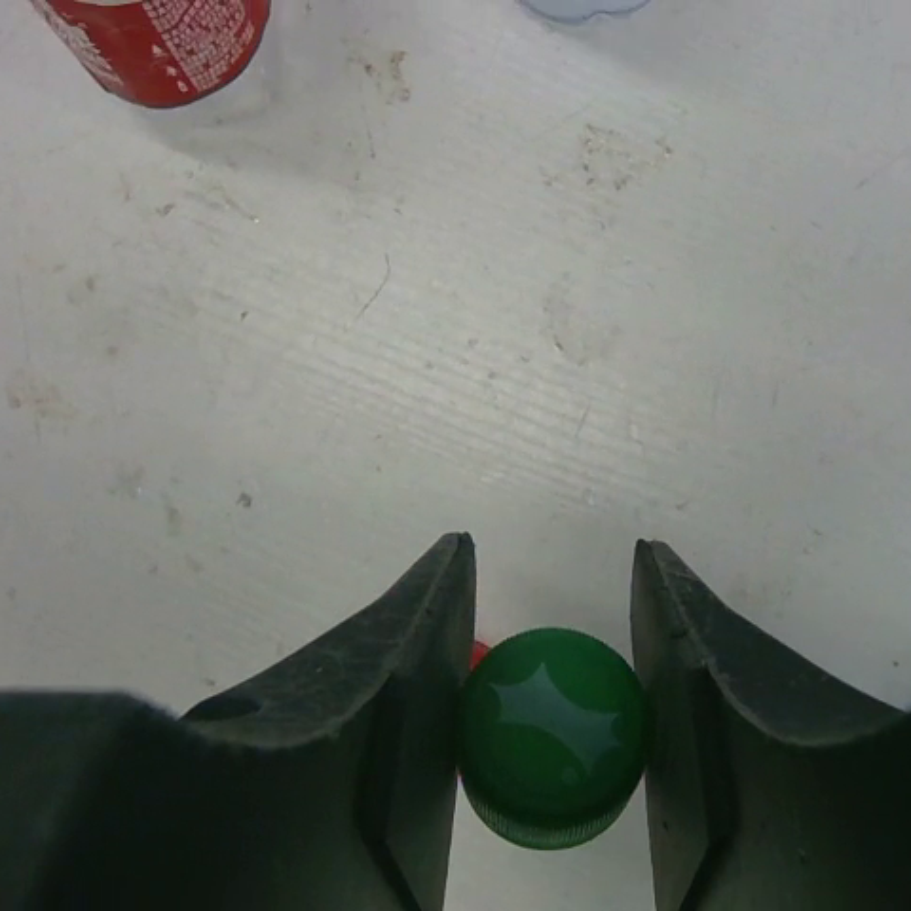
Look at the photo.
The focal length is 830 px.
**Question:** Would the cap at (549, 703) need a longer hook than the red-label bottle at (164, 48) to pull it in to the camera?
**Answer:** No

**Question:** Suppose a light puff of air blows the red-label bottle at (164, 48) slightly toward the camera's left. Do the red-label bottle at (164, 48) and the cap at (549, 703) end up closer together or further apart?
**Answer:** Further apart

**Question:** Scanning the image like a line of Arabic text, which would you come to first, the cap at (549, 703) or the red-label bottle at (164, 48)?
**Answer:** The cap

